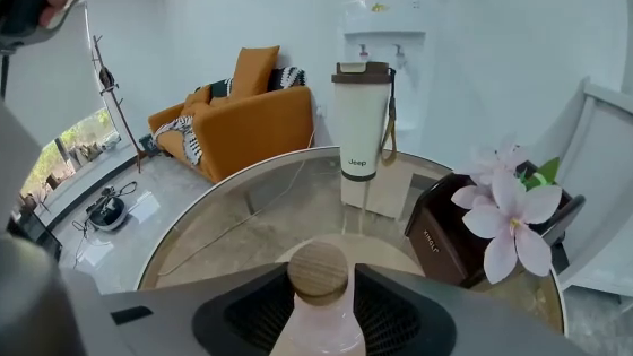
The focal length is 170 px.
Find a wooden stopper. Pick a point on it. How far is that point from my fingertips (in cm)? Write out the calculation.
Where the fingertips would meet: pixel (318, 264), depth ≈ 10.7 cm
Wooden stopper: pixel (320, 271), depth ≈ 8.5 cm
Ahead = object depth - fingertip depth = 8.5 - 10.7 = -2.2 cm
Right of the fingertips ≈ 0.3 cm
Down from the fingertips ≈ -0.7 cm
Straight-line distance = sqrt(ahead^2 + right^2 + down^2) = sqrt((-2.2)^2 + 0.3^2 + (-0.7)^2) = 2.3 cm
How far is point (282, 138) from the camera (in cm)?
87.6
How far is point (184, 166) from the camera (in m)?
1.289
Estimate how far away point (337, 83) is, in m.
0.206
